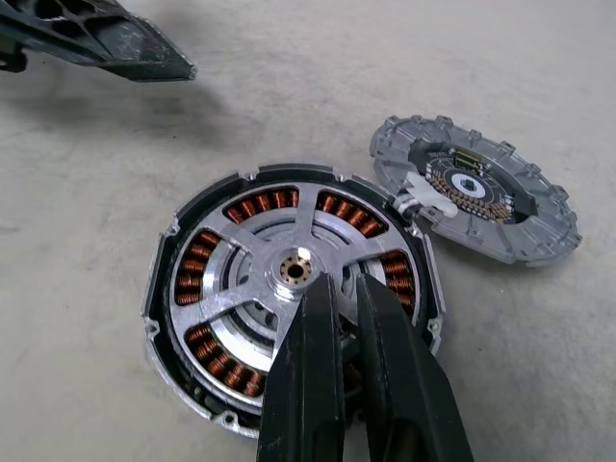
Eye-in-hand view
### What is the depth value of the small shiny light-silver spoked rotor near 280,280?
4.4 inches

### whether the point at 52,119 is farther from the viewer than the point at 497,281
Return a boolean.
true

### Estimate, in the real 3D scene, the distance from the point at 52,119 to the small shiny light-silver spoked rotor near 280,280.
6.4 inches

### closest to cam between the point at 34,280 and the point at 427,296?
the point at 427,296

### Guess how far the point at 92,246 is from the lens.
5.9 inches

### Depth comparison between the point at 382,330 and the point at 204,198: which is farther?
the point at 204,198

### Compute the norm of the vector from the point at 204,198 to the point at 427,296.
3.2 inches

